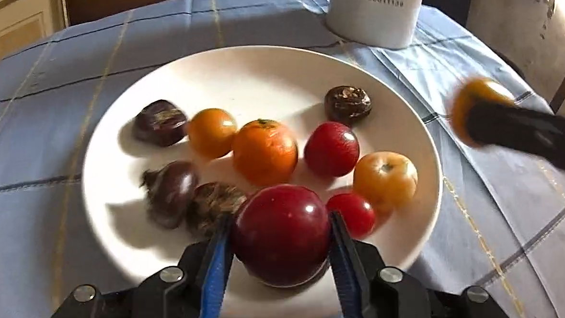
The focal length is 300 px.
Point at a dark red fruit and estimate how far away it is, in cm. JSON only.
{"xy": [282, 234], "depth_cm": 9.8}
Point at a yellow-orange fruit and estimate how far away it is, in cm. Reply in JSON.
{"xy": [386, 180], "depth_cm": 17.2}
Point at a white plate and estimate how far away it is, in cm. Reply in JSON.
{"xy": [246, 71], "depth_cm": 28.9}
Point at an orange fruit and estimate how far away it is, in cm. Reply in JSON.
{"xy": [265, 150], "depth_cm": 18.2}
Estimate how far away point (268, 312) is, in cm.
12.1
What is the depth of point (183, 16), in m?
0.437
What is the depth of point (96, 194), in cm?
15.9
